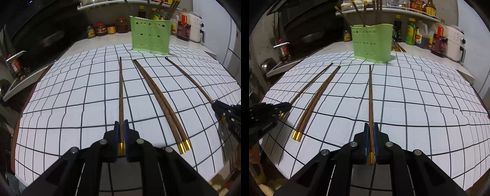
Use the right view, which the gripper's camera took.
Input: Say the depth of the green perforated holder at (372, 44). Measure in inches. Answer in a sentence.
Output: The distance from the camera to the green perforated holder at (372, 44) is 9.8 inches.
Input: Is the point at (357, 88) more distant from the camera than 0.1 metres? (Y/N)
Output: Y
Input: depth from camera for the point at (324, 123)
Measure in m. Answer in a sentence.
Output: The distance from the camera to the point at (324, 123) is 0.137 metres.
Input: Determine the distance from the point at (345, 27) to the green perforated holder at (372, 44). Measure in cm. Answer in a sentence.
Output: The point at (345, 27) and the green perforated holder at (372, 44) are 65.4 centimetres apart.
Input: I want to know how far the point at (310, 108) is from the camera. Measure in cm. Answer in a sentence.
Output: The point at (310, 108) has a depth from the camera of 15.6 centimetres.
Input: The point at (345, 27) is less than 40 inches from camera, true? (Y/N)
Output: Y
